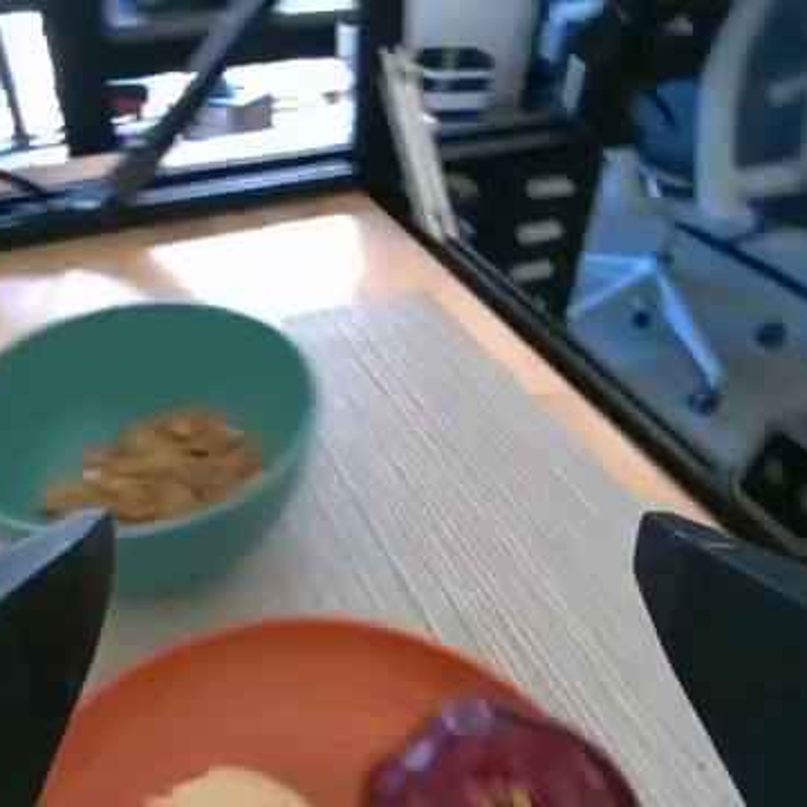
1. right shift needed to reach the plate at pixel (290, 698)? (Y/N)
N.
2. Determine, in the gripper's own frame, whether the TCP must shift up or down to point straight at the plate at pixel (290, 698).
Down.
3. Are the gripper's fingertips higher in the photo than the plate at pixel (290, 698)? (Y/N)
Y.
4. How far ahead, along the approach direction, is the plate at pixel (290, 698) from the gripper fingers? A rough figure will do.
4 in.
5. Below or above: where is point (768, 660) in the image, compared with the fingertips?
Below.
